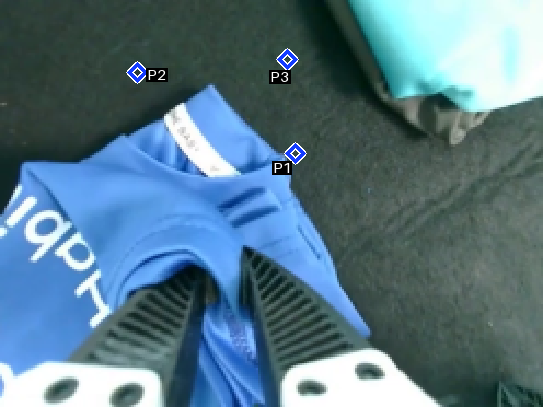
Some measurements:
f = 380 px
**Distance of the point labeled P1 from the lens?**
approximately 0.208 m

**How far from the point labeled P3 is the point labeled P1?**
approximately 0.054 m

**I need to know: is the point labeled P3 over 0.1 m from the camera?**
yes

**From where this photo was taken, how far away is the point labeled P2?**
approximately 0.226 m

